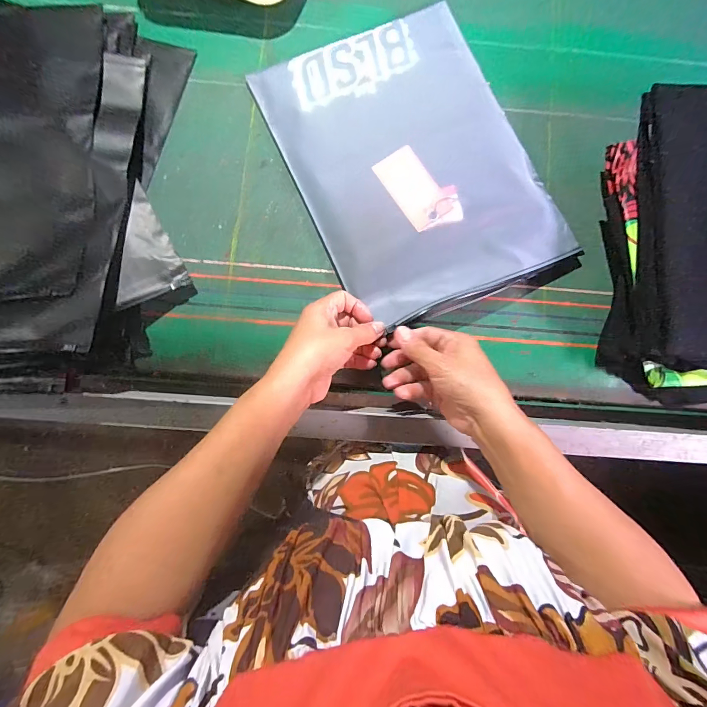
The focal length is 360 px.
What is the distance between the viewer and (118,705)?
0.201m

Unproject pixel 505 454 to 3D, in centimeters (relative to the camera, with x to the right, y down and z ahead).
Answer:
(12.6, 8.3, 29.3)

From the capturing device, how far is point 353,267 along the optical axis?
1.280ft

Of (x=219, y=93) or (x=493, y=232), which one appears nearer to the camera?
(x=493, y=232)

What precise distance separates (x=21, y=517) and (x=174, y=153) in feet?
1.287

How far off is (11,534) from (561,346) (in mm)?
553

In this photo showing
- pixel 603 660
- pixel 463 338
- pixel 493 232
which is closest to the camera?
pixel 603 660

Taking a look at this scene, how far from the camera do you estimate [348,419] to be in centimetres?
39.7

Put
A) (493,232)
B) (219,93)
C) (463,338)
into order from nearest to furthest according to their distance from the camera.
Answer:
(463,338) → (493,232) → (219,93)

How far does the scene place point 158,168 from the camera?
0.414 metres

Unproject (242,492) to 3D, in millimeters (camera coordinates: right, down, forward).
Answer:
(-87, 110, 293)

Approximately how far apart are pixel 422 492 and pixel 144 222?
39.9 cm

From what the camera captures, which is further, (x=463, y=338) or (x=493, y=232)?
(x=493, y=232)

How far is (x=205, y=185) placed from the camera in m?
0.416

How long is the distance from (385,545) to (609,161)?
0.458 metres

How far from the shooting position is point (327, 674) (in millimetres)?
199

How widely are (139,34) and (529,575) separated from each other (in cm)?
67.6

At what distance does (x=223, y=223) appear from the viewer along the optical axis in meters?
0.411

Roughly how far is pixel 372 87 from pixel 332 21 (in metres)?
0.129

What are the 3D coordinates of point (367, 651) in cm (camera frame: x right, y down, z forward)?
(0.9, 17.0, 20.8)

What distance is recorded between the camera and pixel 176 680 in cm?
22.9

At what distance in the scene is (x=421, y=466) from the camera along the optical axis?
391 millimetres

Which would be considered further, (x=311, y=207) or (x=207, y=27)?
(x=207, y=27)
